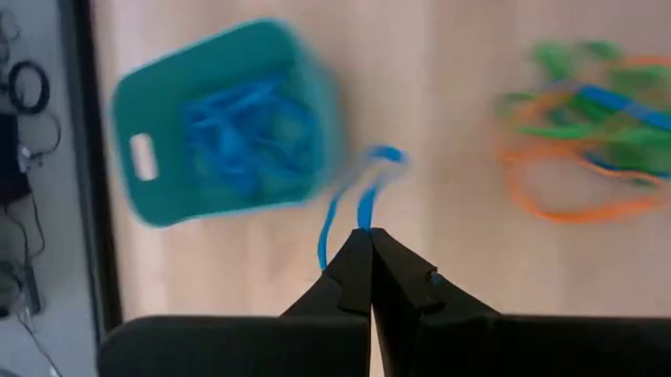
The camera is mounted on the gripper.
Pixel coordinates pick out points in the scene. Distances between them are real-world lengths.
Please give distance of point (318, 139) from point (149, 280).

22.5 centimetres

Find the depth of point (643, 287).

17.7 centimetres

depth of point (318, 139)

23.2 centimetres

Range to point (606, 265)?

18.2 centimetres

Tell me the distance from the viewpoint to point (53, 133).

153.7 centimetres

Report the depth value at point (74, 308).

168.7 centimetres

